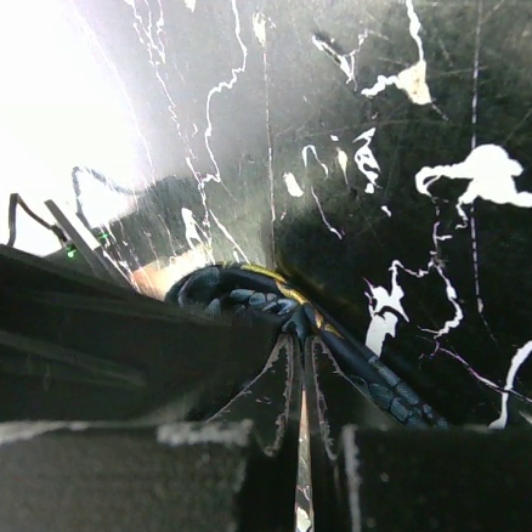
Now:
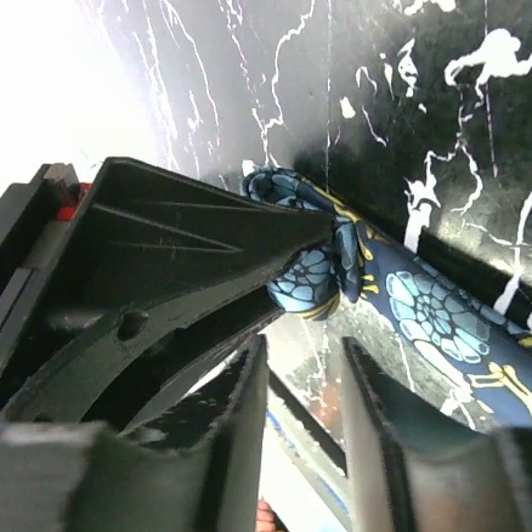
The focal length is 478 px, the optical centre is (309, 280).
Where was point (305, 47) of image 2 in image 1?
[239, 105]
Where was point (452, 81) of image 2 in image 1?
[425, 191]
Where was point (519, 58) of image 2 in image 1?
[519, 188]
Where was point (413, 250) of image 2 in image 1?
[375, 353]
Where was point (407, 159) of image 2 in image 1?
[367, 260]
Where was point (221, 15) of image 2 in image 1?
[141, 47]
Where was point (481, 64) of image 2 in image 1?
[466, 181]
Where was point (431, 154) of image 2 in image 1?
[398, 264]
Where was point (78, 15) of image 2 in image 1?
out of view
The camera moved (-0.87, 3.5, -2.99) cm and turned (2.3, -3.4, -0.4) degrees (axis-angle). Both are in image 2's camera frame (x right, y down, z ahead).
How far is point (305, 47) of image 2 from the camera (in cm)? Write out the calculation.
Same point in image 1: (239, 105)
Lens distortion: small
Without the rotation = (239, 105) rotated by (-2.3, 3.4, 0.4) degrees = (270, 127)
Shift in y = 127 - 47 = 80 px
Pixels from centre = 127 - 280 = -153 px
Depth = (focal length * move down - pixels from centre * move ahead) / shift = (478 * 3.5 - (-153) * (-2.99)) / 80 = (1673 - 457.47) / 80 = 1215.53 / 80 = 15.2 cm
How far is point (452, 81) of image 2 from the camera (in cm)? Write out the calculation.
Same point in image 1: (425, 191)
Lens distortion: small
Without the rotation = (425, 191) rotated by (-2.3, 3.4, 0.4) degrees = (455, 210)
Shift in y = 210 - 81 = 129 px
Pixels from centre = 210 - 280 = -70 px
Depth = (focal length * move down - pixels from centre * move ahead) / shift = (478 * 3.5 - (-70) * (-2.99)) / 129 = (1673 - 209.3) / 129 = 1463.7 / 129 = 11.3 cm
